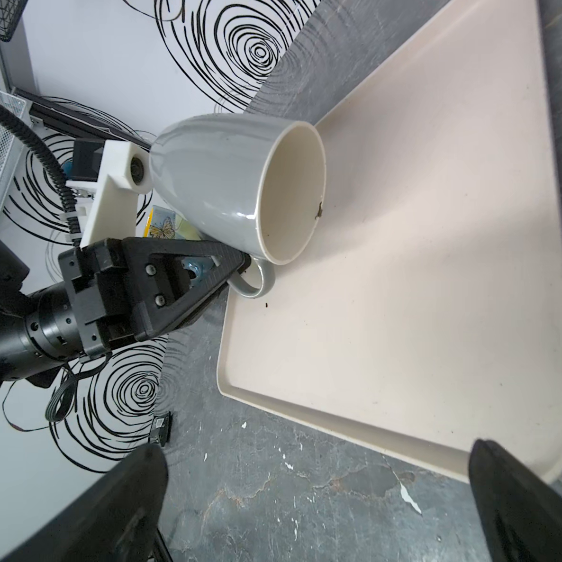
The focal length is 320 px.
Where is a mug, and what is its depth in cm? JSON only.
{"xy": [236, 167], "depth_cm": 17.3}
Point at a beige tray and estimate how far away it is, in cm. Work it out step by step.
Pixel: (407, 343)
Edges: (399, 49), (399, 457)
Span in the image = 457 - 49 = 408 px
Real span ≈ 27.0 cm
Depth = focal length * real span / span in the image = 320 * 27.0 / 408 = 21.2 cm
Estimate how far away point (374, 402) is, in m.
0.210
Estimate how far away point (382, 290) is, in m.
0.225
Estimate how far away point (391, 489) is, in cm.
18.8
